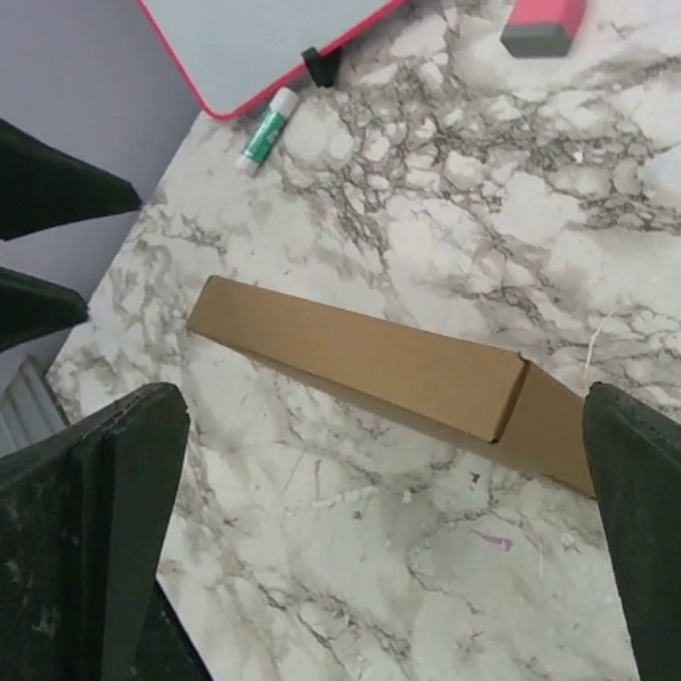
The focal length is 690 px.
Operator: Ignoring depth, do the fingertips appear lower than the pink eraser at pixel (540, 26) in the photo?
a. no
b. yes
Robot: b.
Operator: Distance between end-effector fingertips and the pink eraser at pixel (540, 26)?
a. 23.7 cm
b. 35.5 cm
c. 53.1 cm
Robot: b.
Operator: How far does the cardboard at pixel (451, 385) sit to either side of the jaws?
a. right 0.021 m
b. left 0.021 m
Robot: a.
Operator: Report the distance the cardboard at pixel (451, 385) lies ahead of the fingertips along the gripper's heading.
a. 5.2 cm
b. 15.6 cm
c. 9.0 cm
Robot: a.
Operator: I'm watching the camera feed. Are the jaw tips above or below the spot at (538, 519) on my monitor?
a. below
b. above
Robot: b.
